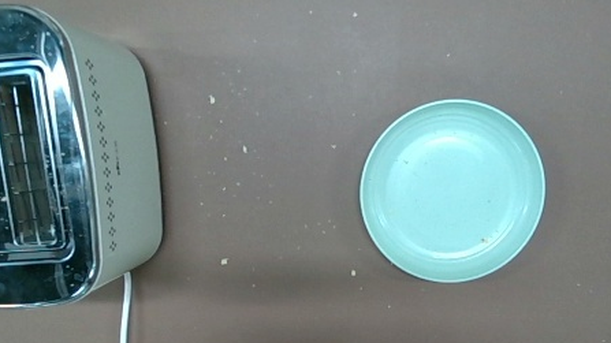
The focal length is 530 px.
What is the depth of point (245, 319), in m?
0.63
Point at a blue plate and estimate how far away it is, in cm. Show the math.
Position in the image: (453, 185)
Opposite edges: (361, 191), (544, 191)
Size in pixels = 544 − 361 = 183 px
True size ≈ 19.6 cm
Depth = focal length × true size ÷ size in pixels = 530 × 19.6 ÷ 183 = 56.8 cm
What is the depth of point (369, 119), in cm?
58.4
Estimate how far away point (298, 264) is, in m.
0.62
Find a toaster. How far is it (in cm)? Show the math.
Position in the image: (28, 119)
Opposite edges: (7, 6), (56, 302)
Size in pixels = √((56 − 7)² + (302 − 6)²) = 300 px
True size ≈ 24.0 cm
Depth = focal length × true size ÷ size in pixels = 530 × 24.0 ÷ 300 = 42.4 cm
